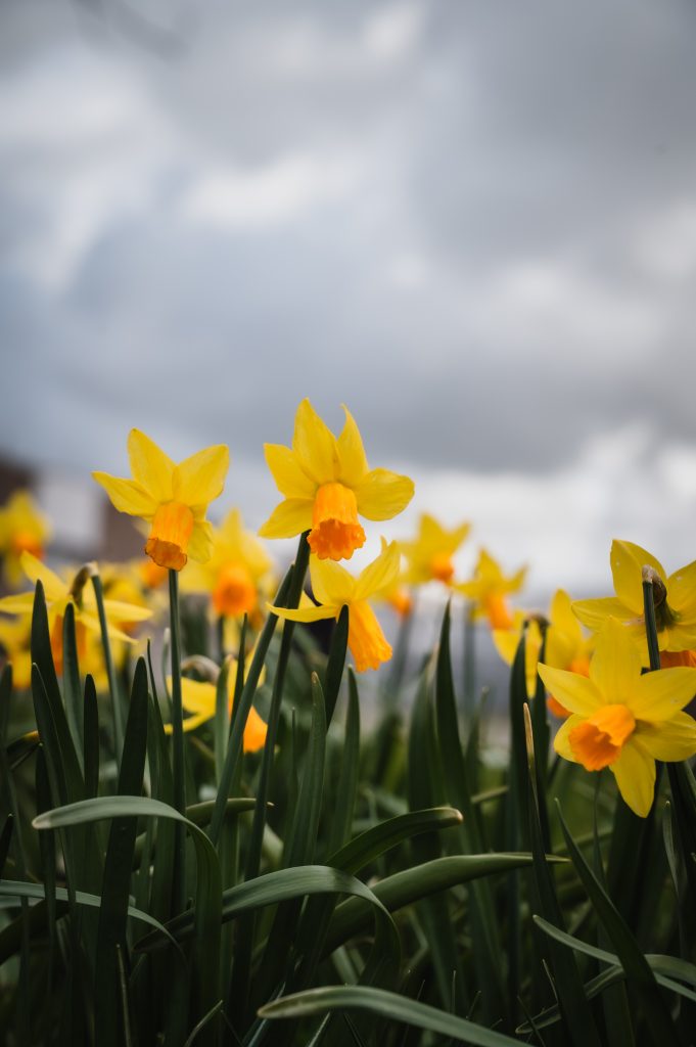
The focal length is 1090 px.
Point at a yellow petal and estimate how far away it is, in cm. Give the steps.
Location: (315, 445)
Opposite edges: (303, 400), (327, 483)
Apparent size = √((327 - 303)² + (483 - 400)²) = 86 px
Actual size ≈ 3.5 cm
Depth = focal length × actual size / apparent size = 1090 × 3.5 / 86 = 44.4 cm
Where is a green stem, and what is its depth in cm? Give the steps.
Location: (109, 669)
Opposite edges: (96, 573), (120, 766)
Apparent size = √((120 - 96)² + (766 - 573)²) = 194 px
Actual size ≈ 9.1 cm
Depth = focal length × actual size / apparent size = 1090 × 9.1 / 194 = 51.1 cm
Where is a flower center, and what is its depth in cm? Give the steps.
Location: (335, 524)
Opposite edges: (335, 484), (336, 559)
Apparent size = √((336 - 335)² + (559 - 484)²) = 75 px
Actual size ≈ 3.0 cm
Depth = focal length × actual size / apparent size = 1090 × 3.0 / 75 = 43.6 cm
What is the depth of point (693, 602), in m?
0.438
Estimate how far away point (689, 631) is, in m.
0.443
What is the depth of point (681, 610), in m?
0.443
